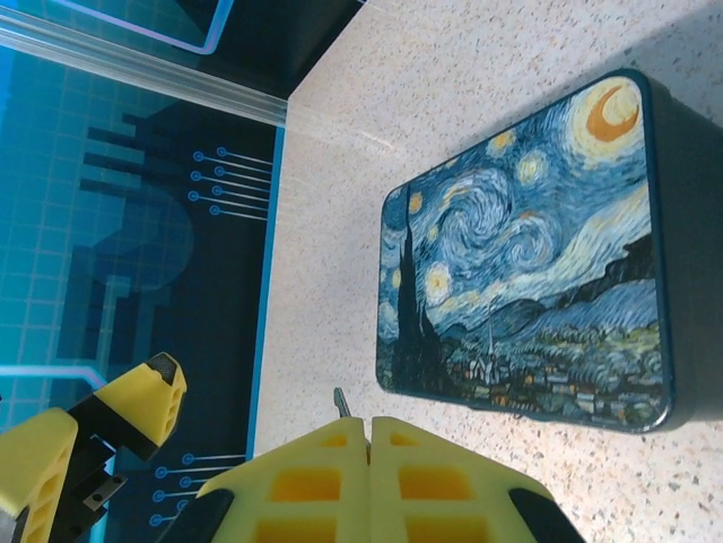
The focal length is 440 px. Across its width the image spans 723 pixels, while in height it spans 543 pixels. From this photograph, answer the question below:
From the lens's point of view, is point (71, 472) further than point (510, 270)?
Yes

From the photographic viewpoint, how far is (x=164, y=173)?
0.75 metres

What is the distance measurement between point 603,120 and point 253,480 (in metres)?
0.17

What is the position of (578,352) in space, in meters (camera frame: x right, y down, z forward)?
(0.079, 0.028, 0.160)

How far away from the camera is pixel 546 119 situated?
0.19m

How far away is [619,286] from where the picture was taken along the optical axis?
0.492 ft

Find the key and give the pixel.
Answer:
(339, 399)

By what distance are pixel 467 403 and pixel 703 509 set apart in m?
0.10

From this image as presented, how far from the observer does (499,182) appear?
0.20 metres

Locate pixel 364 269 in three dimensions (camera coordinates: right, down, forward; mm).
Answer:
(1, -7, 466)

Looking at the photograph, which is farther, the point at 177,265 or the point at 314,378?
the point at 177,265

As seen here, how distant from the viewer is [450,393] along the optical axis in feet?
0.71

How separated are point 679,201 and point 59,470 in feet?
0.89

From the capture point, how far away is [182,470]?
727mm

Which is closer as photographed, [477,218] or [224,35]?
[477,218]

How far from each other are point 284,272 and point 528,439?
49.4cm

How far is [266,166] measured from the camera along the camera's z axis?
84.1 centimetres

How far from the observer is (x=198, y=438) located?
29.25 inches
